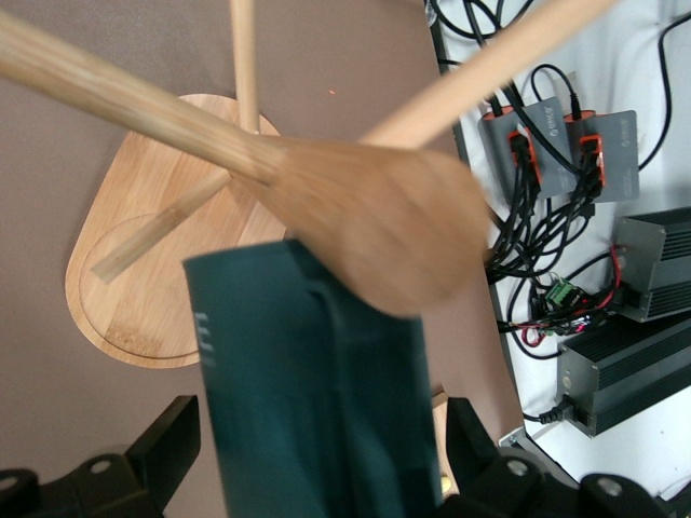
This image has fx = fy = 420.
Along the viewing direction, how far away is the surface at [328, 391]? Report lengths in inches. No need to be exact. 4 inches from the camera.
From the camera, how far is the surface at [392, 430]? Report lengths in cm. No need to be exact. It's roughly 10 centimetres from the lens.
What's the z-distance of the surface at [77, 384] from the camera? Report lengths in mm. 327 millimetres or so.
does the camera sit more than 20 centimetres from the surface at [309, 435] no
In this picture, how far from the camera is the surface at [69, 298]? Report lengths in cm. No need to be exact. The camera is 30 centimetres from the surface at [69, 298].
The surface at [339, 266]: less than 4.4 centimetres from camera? no
